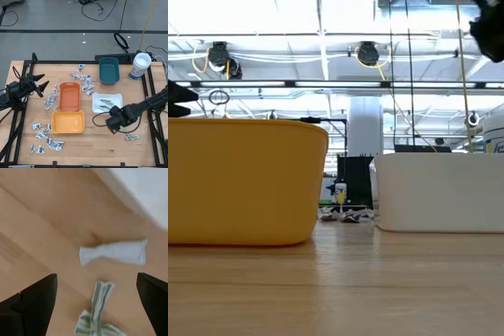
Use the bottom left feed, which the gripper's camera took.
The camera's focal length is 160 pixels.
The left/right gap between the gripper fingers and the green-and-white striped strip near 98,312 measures 0.013 m to the right.
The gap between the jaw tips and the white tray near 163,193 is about 0.139 m.
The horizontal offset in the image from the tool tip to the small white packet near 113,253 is 0.030 m to the right.
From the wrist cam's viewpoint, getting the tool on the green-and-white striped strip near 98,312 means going down.
